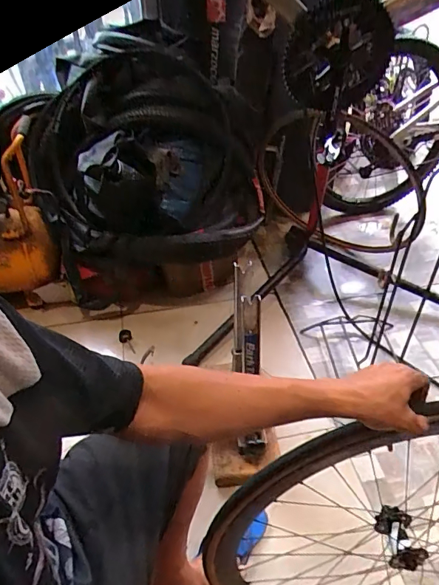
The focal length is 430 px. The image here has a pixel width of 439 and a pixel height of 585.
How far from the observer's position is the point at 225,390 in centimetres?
46.9

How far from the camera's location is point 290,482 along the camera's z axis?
592 millimetres

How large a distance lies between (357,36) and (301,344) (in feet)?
3.03

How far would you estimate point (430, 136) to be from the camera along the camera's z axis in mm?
1799

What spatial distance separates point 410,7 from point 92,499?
1.05 metres

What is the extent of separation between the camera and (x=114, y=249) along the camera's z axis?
4.714 feet

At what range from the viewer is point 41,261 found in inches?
58.67

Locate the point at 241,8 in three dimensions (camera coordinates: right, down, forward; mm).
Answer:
(66, -860, 1309)

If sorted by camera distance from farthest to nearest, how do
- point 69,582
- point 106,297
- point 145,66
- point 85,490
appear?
point 106,297
point 145,66
point 85,490
point 69,582

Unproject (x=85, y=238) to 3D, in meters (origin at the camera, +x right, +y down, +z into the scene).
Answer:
(-0.450, -0.182, 1.450)

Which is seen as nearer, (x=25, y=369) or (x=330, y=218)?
(x=25, y=369)

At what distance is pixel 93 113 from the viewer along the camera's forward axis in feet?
4.32

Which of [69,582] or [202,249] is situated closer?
[69,582]

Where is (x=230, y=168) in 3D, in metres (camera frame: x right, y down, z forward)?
(0.041, -0.445, 1.555)

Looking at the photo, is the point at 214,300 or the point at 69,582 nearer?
the point at 69,582

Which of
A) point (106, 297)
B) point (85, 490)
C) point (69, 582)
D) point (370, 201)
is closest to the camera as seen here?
point (69, 582)

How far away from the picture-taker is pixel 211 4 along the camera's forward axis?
134.6 centimetres

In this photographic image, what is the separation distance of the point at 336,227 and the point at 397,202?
11.46 inches

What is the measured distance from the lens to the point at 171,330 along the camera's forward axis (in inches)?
60.83

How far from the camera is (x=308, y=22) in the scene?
777 millimetres

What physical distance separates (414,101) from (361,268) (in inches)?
29.45

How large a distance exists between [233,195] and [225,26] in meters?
0.55

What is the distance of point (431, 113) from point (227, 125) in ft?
2.93
